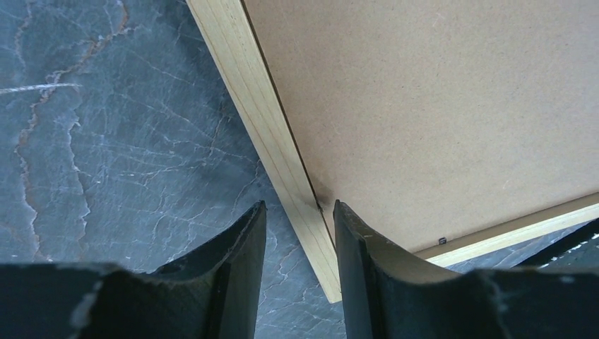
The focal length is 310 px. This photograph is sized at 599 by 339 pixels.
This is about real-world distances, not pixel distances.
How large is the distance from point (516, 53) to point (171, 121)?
147 millimetres

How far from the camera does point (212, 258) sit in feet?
0.27

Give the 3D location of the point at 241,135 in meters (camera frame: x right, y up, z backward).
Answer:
(-0.028, 0.016, -0.136)

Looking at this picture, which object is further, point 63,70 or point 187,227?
point 187,227

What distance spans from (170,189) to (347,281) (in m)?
0.09

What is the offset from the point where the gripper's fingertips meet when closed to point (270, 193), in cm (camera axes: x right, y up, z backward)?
(-1.6, 0.7, -0.8)

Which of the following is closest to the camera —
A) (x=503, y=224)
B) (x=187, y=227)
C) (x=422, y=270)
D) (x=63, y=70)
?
(x=422, y=270)

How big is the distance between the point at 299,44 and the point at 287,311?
188 mm

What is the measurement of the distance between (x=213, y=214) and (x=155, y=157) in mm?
42

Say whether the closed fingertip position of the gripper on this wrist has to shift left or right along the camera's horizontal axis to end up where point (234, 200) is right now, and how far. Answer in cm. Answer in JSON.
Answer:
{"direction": "left", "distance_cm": 3.4}

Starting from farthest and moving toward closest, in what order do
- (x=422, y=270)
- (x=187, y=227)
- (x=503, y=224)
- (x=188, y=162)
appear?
1. (x=503, y=224)
2. (x=187, y=227)
3. (x=188, y=162)
4. (x=422, y=270)

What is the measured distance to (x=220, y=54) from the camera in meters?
0.10

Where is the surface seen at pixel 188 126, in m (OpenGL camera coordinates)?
(-0.049, 0.019, -0.129)

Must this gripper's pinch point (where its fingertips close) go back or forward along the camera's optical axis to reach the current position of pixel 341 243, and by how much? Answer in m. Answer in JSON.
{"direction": "back", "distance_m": 0.030}

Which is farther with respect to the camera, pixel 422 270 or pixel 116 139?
pixel 116 139

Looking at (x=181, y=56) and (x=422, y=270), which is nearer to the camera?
(x=422, y=270)

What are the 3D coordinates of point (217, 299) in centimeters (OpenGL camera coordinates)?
(-1.8, -2.7, -6.3)

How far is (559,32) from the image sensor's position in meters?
0.13

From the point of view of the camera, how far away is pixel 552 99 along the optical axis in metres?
0.14

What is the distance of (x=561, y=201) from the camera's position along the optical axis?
190 millimetres

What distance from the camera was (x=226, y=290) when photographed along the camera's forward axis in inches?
2.75

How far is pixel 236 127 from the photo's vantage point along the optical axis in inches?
5.25

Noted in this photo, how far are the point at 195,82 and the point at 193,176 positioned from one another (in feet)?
0.15

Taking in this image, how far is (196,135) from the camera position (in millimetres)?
132

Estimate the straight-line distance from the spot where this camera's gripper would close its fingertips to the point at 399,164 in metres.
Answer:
0.05

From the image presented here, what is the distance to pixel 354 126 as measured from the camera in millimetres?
133

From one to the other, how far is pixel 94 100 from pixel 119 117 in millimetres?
10
